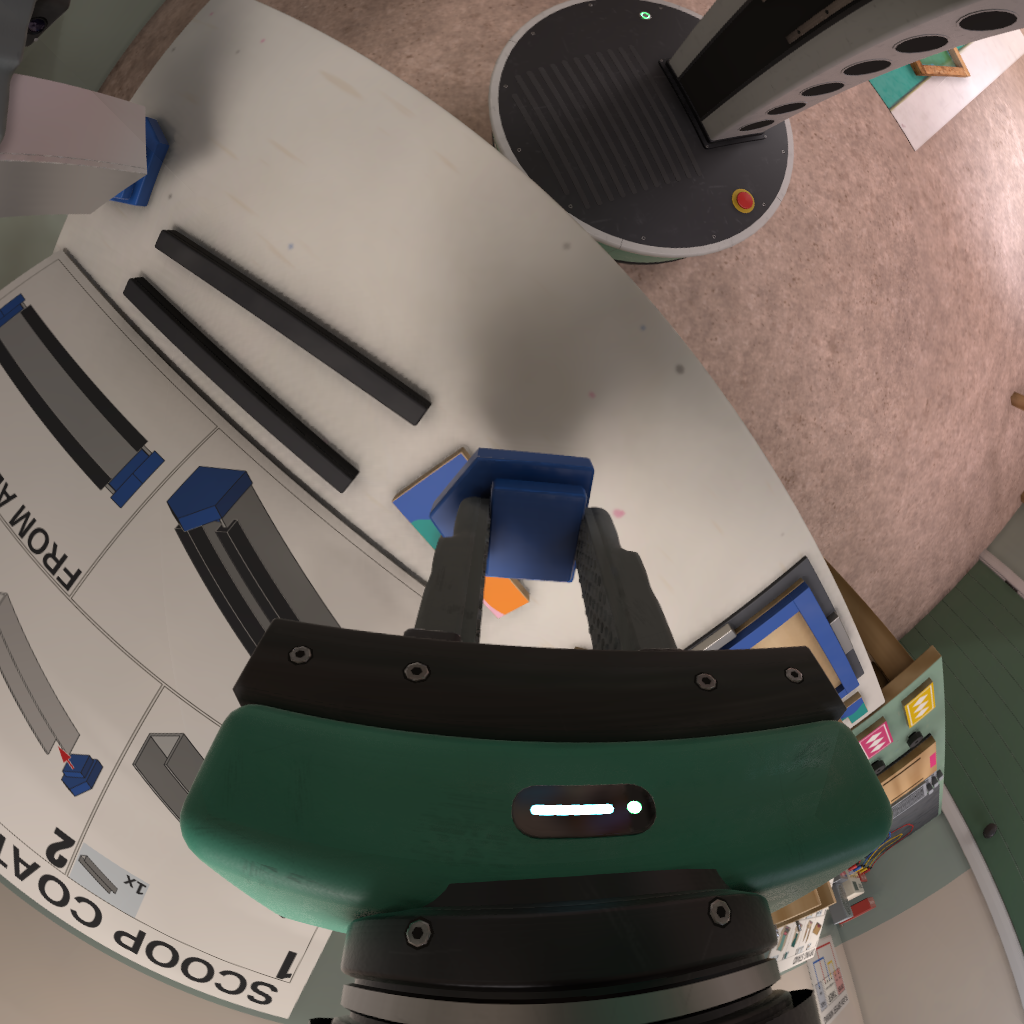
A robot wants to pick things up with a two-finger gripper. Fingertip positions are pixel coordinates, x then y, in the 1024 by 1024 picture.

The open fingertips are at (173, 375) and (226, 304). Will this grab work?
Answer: No

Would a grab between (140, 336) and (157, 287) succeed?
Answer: No

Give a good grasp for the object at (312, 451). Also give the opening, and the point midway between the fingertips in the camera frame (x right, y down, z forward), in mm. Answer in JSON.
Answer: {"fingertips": [[218, 395], [244, 349]], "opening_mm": 35, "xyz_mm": [-162, -80, 216]}

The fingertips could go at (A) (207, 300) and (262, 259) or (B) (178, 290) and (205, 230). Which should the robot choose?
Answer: A

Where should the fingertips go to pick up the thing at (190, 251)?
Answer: [[266, 339], [296, 285]]

